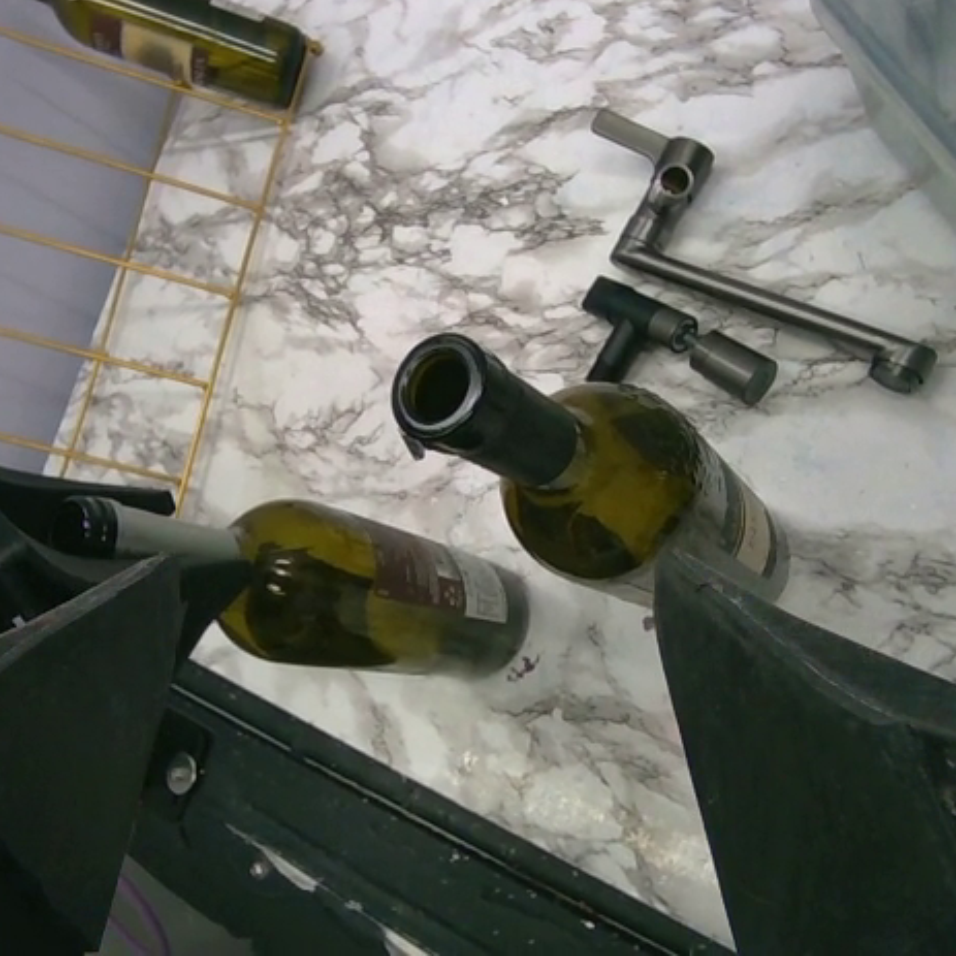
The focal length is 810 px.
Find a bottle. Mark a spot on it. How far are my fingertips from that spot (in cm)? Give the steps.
Where the fingertips would meet: at (414, 573), depth ≈ 14.9 cm
Bottle: at (616, 486), depth ≈ 26.0 cm
Forward = object depth − fingertip depth = 26.0 − 14.9 = 11.1 cm
Right of the fingertips ≈ 6.0 cm
Down from the fingertips ≈ -1.3 cm
Distance = √(forward² + right² + down²) = √(11.1² + 6.0² + (-1.3)²) = 12.7 cm
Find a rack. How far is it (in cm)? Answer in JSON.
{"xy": [60, 455], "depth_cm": 81.0}
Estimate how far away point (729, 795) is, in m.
0.109
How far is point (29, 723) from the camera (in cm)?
9.5
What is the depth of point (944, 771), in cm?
6.1
